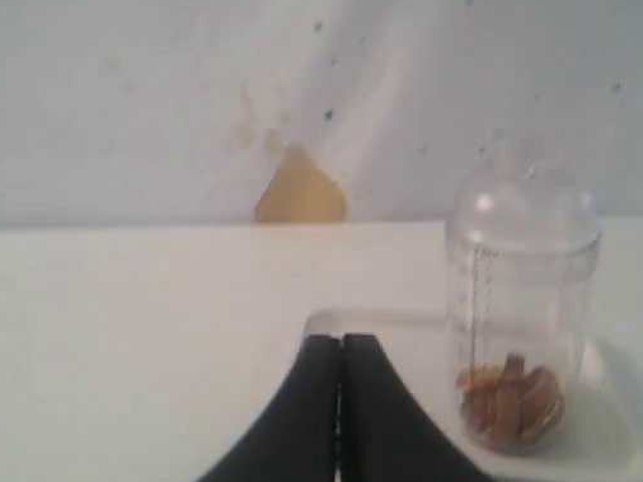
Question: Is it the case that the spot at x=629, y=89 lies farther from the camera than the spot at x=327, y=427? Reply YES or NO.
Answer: YES.

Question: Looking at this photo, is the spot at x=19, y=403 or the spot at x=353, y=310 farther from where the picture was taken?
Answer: The spot at x=353, y=310.

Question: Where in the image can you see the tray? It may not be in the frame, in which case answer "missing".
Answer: x=599, y=452

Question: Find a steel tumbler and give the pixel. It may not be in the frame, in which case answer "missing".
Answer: missing

